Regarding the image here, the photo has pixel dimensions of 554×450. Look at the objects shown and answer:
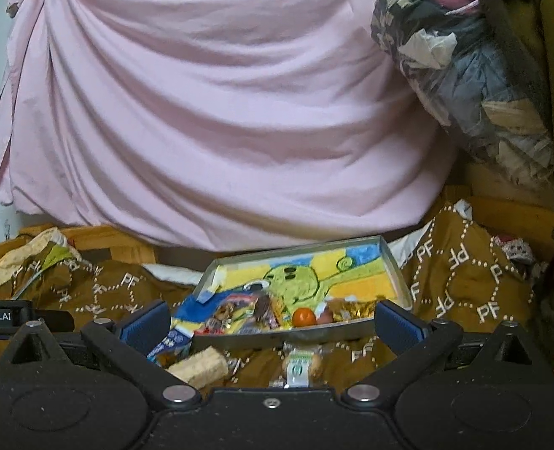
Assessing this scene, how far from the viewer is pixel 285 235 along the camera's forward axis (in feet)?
2.095

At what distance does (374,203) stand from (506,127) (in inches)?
12.78

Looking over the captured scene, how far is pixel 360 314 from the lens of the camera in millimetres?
411

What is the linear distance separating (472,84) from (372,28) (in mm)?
243

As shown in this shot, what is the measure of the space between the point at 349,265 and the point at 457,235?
0.739 ft

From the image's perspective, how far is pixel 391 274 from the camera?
0.521m

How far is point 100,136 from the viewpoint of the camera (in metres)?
0.638

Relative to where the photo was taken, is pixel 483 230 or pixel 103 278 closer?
pixel 483 230

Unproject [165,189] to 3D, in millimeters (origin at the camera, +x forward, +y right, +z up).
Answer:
(625, -230, 75)

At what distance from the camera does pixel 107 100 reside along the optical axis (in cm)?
61.5

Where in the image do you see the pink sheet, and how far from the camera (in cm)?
[205,104], 62.3 cm

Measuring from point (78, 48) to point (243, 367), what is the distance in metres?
0.830

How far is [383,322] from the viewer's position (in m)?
0.117

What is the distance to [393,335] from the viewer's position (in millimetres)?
108

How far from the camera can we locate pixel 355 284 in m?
0.528

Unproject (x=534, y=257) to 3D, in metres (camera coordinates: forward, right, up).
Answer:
(0.359, 0.390, -0.048)

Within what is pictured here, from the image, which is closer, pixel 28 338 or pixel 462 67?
pixel 28 338

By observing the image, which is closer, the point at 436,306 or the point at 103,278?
the point at 436,306
